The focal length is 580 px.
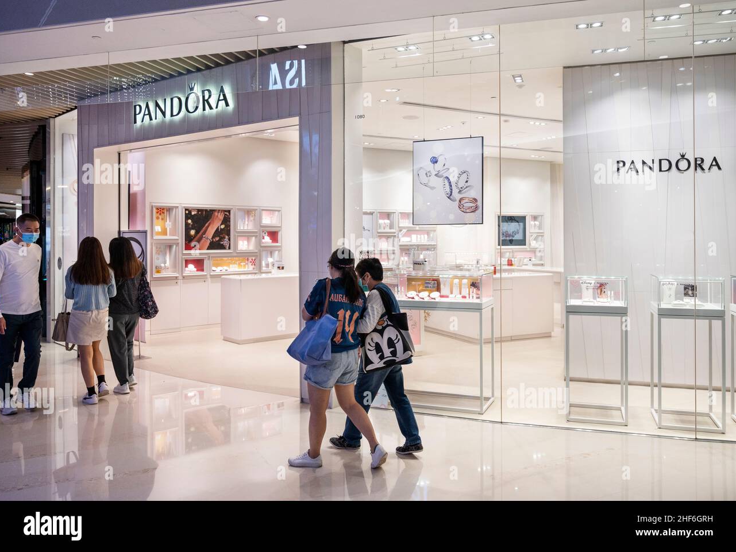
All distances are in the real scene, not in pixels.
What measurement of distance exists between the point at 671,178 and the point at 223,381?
4898 millimetres

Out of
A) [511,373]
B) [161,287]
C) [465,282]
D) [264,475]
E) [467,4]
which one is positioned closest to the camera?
[264,475]

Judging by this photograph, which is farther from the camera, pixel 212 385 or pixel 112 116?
pixel 112 116

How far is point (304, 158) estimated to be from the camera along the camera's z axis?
18.1ft

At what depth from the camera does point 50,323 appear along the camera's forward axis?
30.0 feet

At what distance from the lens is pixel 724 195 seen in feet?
16.3

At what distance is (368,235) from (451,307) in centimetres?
106

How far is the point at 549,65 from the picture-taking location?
6015mm

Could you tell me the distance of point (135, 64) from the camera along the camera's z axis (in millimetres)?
6705

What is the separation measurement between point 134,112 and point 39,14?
2.30 meters

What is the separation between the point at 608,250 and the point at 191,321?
695cm

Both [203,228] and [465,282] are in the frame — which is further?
[203,228]

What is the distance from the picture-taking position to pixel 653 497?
3.31 m

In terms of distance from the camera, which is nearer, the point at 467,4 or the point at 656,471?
the point at 656,471

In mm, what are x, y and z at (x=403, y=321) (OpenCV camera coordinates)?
(238, 308, 3898)

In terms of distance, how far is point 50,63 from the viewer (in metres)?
6.19

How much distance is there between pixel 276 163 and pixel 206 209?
5.71ft

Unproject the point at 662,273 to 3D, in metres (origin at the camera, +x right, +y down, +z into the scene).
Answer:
(2.47, -0.02, 4.82)

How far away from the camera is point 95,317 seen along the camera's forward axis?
538cm

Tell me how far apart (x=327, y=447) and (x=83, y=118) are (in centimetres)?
626

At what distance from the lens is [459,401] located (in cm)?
539

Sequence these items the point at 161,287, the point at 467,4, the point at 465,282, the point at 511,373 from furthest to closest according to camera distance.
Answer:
the point at 161,287, the point at 511,373, the point at 465,282, the point at 467,4

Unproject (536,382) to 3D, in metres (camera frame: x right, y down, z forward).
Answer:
(1.75, 1.11, 5.97)
